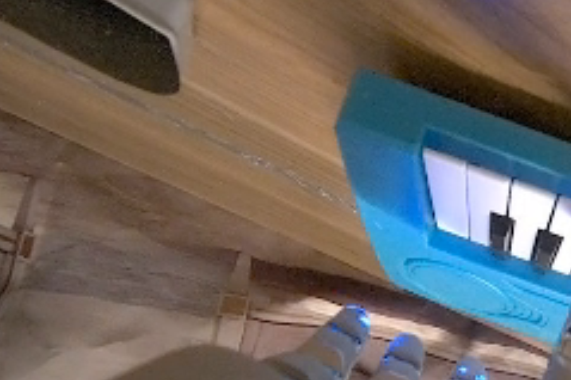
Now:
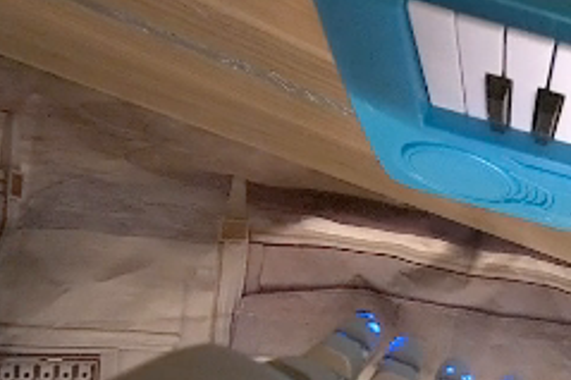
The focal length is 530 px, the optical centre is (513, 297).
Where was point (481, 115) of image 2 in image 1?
[483, 243]
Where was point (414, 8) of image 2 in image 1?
[429, 156]
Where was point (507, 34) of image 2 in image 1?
[513, 185]
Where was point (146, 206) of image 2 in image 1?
[151, 276]
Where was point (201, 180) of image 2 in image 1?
[208, 254]
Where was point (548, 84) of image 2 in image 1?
[548, 227]
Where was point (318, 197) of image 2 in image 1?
[320, 278]
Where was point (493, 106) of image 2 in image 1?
[495, 239]
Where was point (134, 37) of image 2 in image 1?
[165, 127]
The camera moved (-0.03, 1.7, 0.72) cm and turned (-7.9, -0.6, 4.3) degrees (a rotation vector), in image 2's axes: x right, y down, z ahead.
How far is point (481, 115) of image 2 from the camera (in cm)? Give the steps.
In image 1: (483, 243)
Lens distortion: small, but non-square pixels can throw off triangulation
Depth by eye ≈ 22.6 cm
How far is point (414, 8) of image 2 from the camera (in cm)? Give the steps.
In image 1: (429, 156)
Lens distortion: small, but non-square pixels can throw off triangulation
Depth by eye ≈ 16.5 cm
